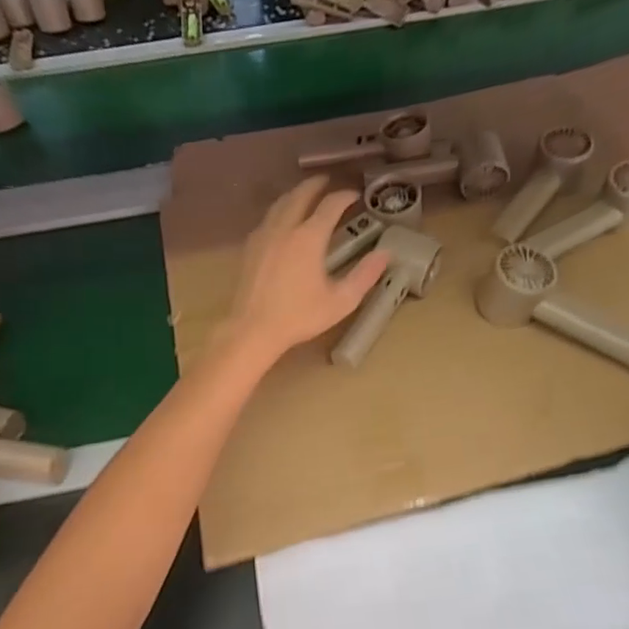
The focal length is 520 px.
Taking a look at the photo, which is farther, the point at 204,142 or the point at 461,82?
the point at 461,82

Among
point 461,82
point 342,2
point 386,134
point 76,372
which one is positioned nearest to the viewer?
point 386,134

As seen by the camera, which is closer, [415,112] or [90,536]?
[90,536]

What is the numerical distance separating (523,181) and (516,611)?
41.0 cm

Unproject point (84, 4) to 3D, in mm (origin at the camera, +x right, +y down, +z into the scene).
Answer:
(-407, -547, 923)

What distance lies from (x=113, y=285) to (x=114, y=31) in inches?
20.46

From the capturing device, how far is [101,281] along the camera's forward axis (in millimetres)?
700

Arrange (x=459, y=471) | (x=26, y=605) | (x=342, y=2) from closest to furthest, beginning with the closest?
(x=26, y=605), (x=459, y=471), (x=342, y=2)

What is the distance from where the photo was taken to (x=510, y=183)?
56.2cm

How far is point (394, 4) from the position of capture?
0.864 m

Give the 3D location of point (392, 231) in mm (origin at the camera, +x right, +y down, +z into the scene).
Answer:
(76, -80, 506)

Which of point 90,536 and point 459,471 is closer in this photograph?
point 90,536

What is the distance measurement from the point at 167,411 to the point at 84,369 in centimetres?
41.6

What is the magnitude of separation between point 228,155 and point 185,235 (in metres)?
0.150

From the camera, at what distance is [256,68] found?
1222 millimetres

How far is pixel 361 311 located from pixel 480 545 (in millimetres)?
212

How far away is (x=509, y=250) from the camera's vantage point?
0.470 metres

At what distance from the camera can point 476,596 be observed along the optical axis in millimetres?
378

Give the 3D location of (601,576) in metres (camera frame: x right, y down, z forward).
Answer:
(0.202, 0.185, 0.368)

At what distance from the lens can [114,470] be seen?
1.014ft

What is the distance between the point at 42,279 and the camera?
659 millimetres

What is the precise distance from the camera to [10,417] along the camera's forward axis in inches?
18.03

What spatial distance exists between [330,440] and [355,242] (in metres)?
0.192
